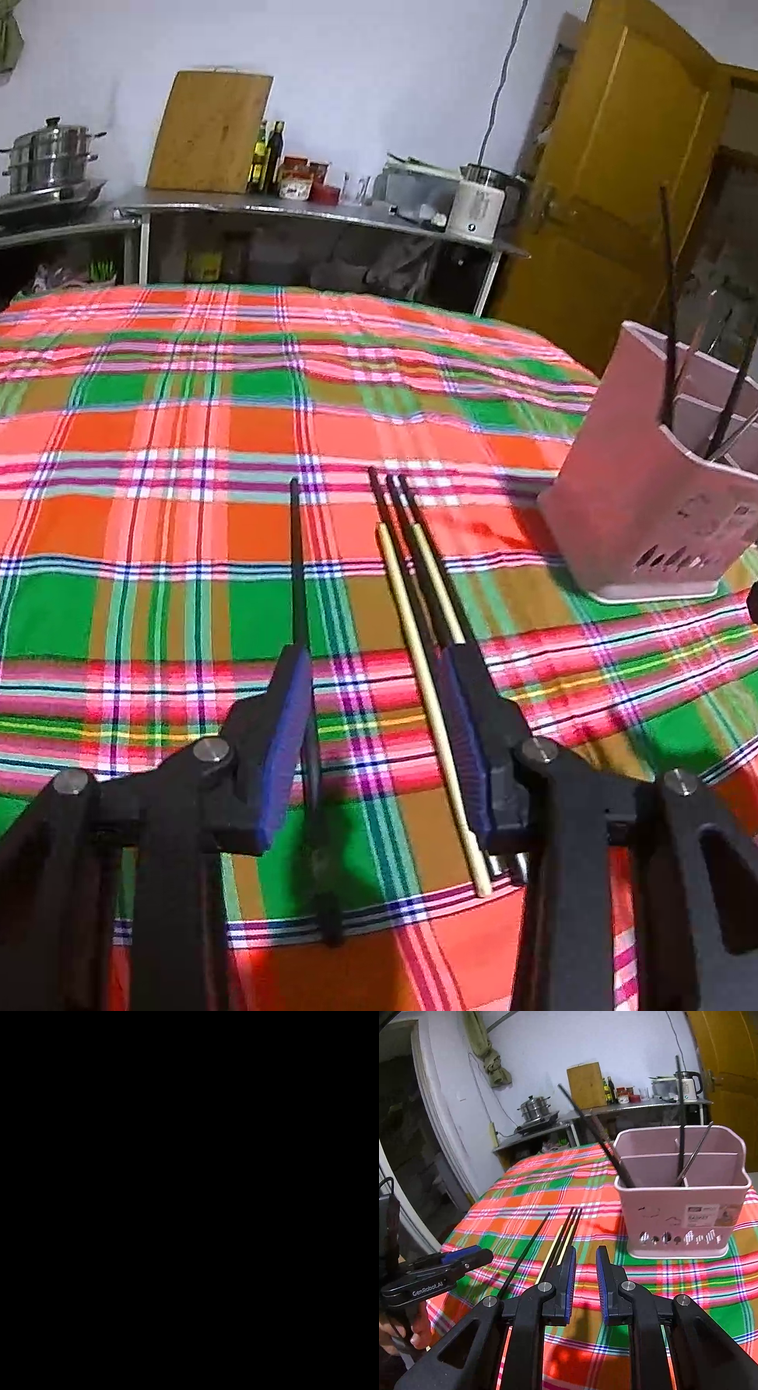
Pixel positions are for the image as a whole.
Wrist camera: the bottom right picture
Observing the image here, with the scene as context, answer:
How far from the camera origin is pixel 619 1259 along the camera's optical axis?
0.737 feet

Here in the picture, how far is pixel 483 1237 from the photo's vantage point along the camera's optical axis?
368 millimetres

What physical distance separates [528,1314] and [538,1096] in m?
1.865

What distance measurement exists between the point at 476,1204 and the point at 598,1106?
135.9cm

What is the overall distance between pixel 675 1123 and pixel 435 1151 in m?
2.620

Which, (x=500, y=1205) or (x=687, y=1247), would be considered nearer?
(x=687, y=1247)

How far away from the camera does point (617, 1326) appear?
0.152m

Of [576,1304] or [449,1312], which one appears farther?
[449,1312]

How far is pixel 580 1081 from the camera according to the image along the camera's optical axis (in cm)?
136.3

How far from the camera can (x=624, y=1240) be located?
25.0 centimetres

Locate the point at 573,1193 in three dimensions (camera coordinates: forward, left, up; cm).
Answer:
(38.7, -1.0, 1.6)

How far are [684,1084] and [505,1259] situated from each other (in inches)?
54.39

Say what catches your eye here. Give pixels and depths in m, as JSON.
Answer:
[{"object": "pink plastic utensil holder", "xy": [682, 1215], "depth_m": 0.153}]

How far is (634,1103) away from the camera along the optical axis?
46.86 inches

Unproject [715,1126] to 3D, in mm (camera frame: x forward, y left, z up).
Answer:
(154, -180, 95)

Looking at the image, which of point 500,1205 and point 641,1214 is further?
point 500,1205

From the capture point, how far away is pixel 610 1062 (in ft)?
4.003

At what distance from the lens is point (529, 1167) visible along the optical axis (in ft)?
2.126
